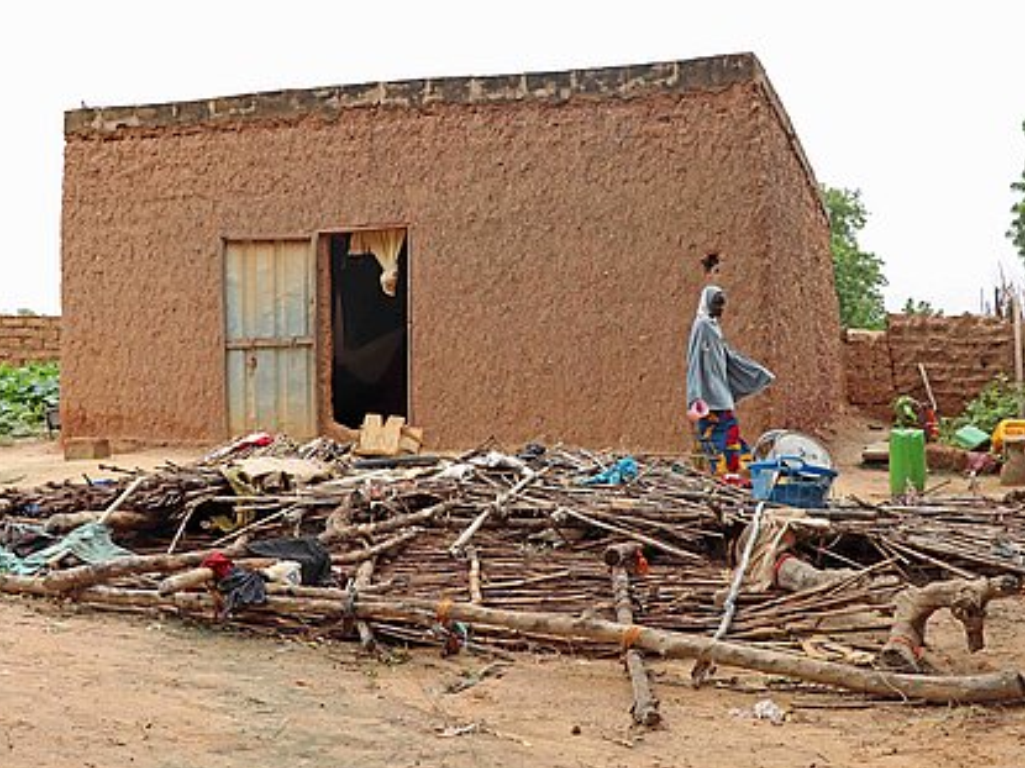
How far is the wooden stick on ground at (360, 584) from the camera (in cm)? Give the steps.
Edges: (363, 561), (364, 654)
Actual span ~ 34.5 cm
Apparent span = sqrt((364 - 363)**2 + (654 - 561)**2) = 93 px
Focal length ~ 1230 px
Depth = focal length * actual span / apparent span = 1230 * 34.5 / 93 = 456.3 cm
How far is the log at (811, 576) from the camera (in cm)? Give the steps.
Edges: (779, 556), (858, 575)
Actual span ~ 32.9 cm
Apparent span = sqrt((858 - 779)**2 + (575 - 556)**2) = 81 px
Depth = focal length * actual span / apparent span = 1230 * 32.9 / 81 = 499.6 cm
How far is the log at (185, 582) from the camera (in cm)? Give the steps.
Edges: (157, 588), (214, 573)
Actual span ~ 22.1 cm
Apparent span = sqrt((214 - 157)**2 + (588 - 573)**2) = 59 px
Depth = focal length * actual span / apparent span = 1230 * 22.1 / 59 = 460.7 cm
